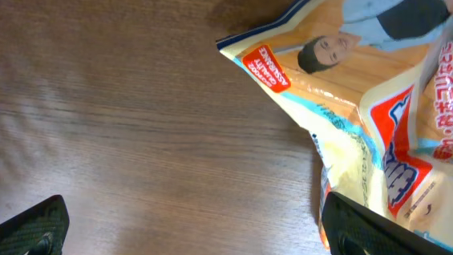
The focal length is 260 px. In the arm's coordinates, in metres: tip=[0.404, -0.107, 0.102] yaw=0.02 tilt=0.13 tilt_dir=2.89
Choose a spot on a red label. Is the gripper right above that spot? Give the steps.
Red label: at (259, 60)
Where the gripper would land: (215, 101)
Gap right in the image ≈ 0.025 m
Gap up in the image ≈ 0.040 m
Image right, in the arm's axes = (cos(yaw), sin(yaw)) = (cos(0.02), sin(0.02)) = (1.000, 0.020)
Image up, in the arm's axes = (-sin(yaw), cos(yaw)) = (-0.020, 1.000)
Move = gap right * image right + gap up * image up = 0.025 * (1.000, 0.020) + 0.040 * (-0.020, 1.000) = (0.024, 0.041) m
Target = tip + move = (0.404, -0.107) + (0.024, 0.041) = (0.428, -0.066) m
Distance to move = sqrt(0.024^2 + 0.041^2) = 0.048 m
Lined up (within 0.02 m)? 0.048 >= 0.02, so no
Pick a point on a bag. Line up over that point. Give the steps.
Bag: at (349, 60)
Where the gripper would land: (215, 101)
Gap right in the image ≈ 0.071 m
Gap up in the image ≈ 0.042 m
Image right, in the arm's axes = (cos(yaw), sin(yaw)) = (cos(0.02), sin(0.02)) = (1.000, 0.020)
Image up, in the arm's axes = (-sin(yaw), cos(yaw)) = (-0.020, 1.000)
Move = gap right * image right + gap up * image up = 0.071 * (1.000, 0.020) + 0.042 * (-0.020, 1.000) = (0.070, 0.043) m
Target = tip + move = (0.404, -0.107) + (0.070, 0.043) = (0.474, -0.064) m
Distance to move = sqrt(0.070^2 + 0.043^2) = 0.082 m
Lined up already (within 0.02 m)? 0.082 >= 0.02, so no
